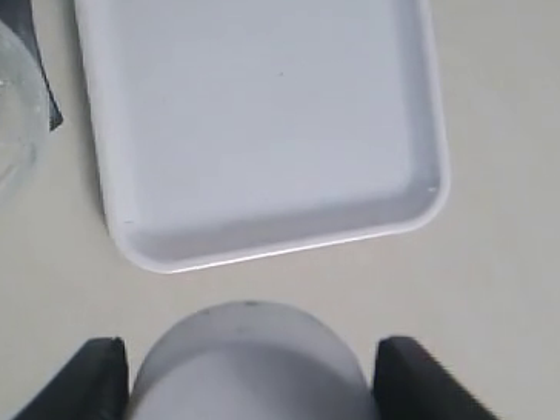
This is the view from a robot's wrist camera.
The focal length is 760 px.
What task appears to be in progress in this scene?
Possibly handling a rounded pale object, though the exact task is unclear
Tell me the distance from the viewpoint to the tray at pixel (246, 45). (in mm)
About 403 mm from the camera.
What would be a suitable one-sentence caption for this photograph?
An empty white tray rests on a beige surface, with a rounded pale object between two dark gripper fingers in the foreground.
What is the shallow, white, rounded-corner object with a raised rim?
An empty tray
